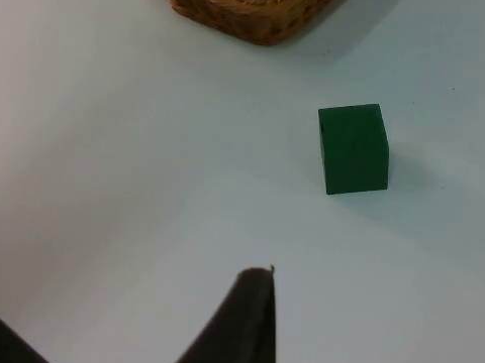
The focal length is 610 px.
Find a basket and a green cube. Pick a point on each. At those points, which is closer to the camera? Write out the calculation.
Basket: at (264, 12), depth ≈ 54.9 cm
Green cube: at (354, 135), depth ≈ 46.3 cm
Comparison: 46.3 < 54.9
Closer: green cube
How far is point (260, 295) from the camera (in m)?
0.103
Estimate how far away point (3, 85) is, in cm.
60.2
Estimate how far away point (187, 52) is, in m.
0.618
